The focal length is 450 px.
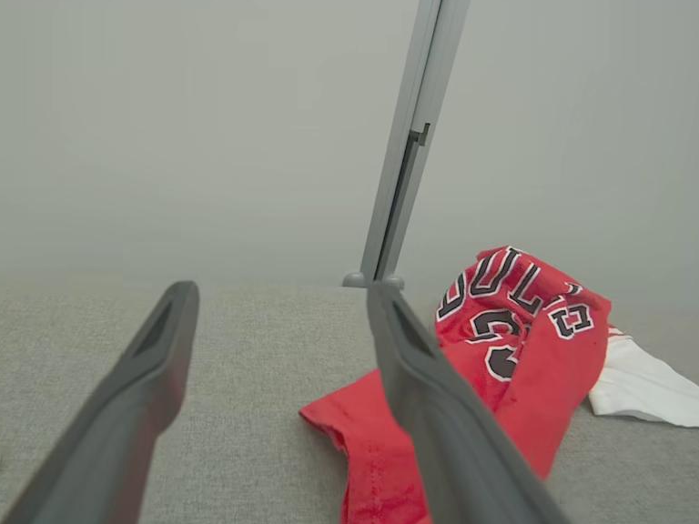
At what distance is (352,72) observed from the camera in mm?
640

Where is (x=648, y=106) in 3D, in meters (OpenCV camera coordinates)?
(0.468, -0.245, 0.751)

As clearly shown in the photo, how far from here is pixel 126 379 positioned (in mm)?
72

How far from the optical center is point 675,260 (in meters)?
0.902

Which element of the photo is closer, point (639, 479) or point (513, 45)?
point (639, 479)

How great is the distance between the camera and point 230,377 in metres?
0.299

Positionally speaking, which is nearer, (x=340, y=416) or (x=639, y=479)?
(x=340, y=416)

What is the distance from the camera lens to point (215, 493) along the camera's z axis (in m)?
0.220

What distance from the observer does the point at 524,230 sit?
81.3 centimetres

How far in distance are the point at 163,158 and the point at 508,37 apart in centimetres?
52.6

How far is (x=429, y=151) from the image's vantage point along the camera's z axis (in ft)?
2.351

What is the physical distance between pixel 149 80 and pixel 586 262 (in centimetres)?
79.9

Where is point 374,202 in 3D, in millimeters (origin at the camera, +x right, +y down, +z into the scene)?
(39, -97, 736)

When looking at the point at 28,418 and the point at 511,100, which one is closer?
the point at 28,418

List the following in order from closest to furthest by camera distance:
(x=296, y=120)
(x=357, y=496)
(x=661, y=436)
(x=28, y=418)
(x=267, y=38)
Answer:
(x=357, y=496) → (x=28, y=418) → (x=661, y=436) → (x=267, y=38) → (x=296, y=120)

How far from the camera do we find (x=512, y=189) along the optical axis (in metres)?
0.772

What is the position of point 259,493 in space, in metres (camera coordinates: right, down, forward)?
(-0.046, 0.120, 0.225)

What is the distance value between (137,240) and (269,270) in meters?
0.218

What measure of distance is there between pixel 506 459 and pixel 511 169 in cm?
75.1

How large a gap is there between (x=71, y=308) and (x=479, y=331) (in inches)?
13.10

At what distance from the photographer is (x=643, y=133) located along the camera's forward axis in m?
0.769

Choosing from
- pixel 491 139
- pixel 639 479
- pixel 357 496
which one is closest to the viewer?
pixel 357 496

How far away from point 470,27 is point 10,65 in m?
0.630
